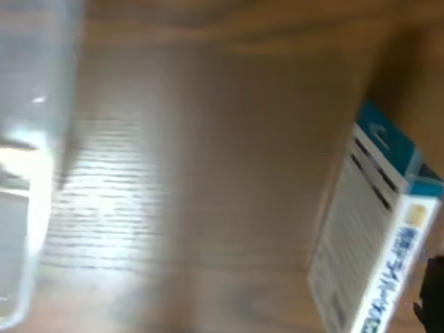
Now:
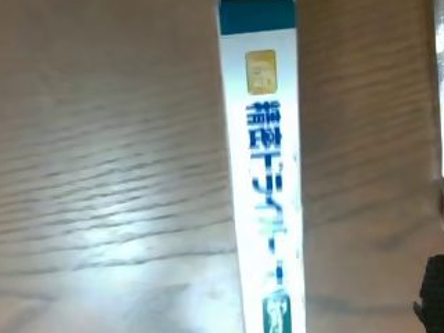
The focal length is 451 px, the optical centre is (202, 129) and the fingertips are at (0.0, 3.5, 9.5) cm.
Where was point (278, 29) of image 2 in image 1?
[430, 195]
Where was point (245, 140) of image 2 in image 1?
[392, 243]
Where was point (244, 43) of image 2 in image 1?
[413, 199]
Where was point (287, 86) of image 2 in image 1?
[424, 224]
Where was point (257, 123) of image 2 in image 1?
[401, 236]
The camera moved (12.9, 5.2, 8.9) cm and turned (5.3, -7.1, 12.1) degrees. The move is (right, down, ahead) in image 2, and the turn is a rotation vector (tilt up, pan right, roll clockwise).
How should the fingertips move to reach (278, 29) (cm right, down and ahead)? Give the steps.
In image 1: (430, 195)
Lens distortion: small
Without the rotation = (430, 195) rotated by (-5.3, 7.1, -12.1) degrees = (523, 184)
Disparity in x = 523 - 278 = 245 px
Pixels from centre = 523 - 202 = 321 px
Depth = (focal length × move right - pixels from centre × move ahead) / disparity = (451 × 12.9 - 321 × 8.9) / 245 = (5817.9 - 2856.9) / 245 = 2961 / 245 = 12.1 cm
Right of the camera = (x - centre x) × depth / focal length = (278 - 202) × 12.1 / 451 = 2.0 cm
Down from the camera = (y - centre y) × depth / focal length = (29 - 129) × 12.1 / 451 = -2.7 cm
From the fingertips = (right, down, depth) - fingertips = (2.0, -2.7, 12.1) - (0.0, 3.5, 9.5) = (2.0, -6.2, 2.6) cm
Between the fingers? no
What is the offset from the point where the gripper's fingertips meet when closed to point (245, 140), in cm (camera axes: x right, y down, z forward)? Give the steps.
In image 1: (392, 243)
Lens distortion: small
Without the rotation = (392, 243) rotated by (-5.3, 7.1, -12.1) degrees = (494, 245)
Disparity in x = 494 - 245 = 249 px
Pixels from centre = 494 - 202 = 292 px
Depth = (focal length × move right - pixels from centre × move ahead) / disparity = (451 × 12.9 - 292 × 8.9) / 249 = (5817.9 - 2598.8) / 249 = 3219.1 / 249 = 12.9 cm
Right of the camera = (x - centre x) × depth / focal length = (245 - 202) × 12.9 / 451 = 1.2 cm
Down from the camera = (y - centre y) × depth / focal length = (140 - 129) × 12.9 / 451 = 0.3 cm
From the fingertips = (right, down, depth) - fingertips = (1.2, 0.3, 12.9) - (0.0, 3.5, 9.5) = (1.2, -3.2, 3.4) cm
Between the fingers? no
